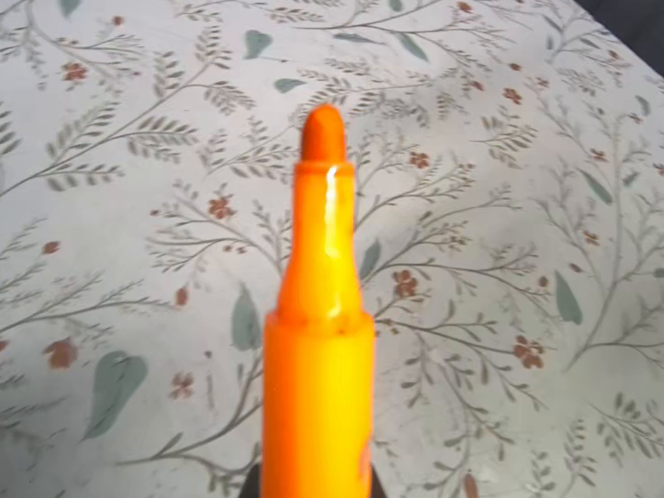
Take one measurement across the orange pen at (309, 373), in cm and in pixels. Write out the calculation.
Physical size ~ 1.4 cm
Edge pixels: (264, 372), (373, 375)
Size in the image = sqrt((373 - 264)**2 + (375 - 372)**2) = 109 px
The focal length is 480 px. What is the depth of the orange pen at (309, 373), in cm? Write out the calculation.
Depth = focal length * physical size / size in the image = 480 * 1.4 / 109 = 6.2 cm
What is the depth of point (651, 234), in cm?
34.1
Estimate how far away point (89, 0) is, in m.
0.301
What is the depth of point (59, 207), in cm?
22.4
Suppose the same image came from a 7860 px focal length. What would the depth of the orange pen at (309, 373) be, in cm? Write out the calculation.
Depth = focal length * physical size / size in the image = 7860 * 1.4 / 109 = 101.0 cm
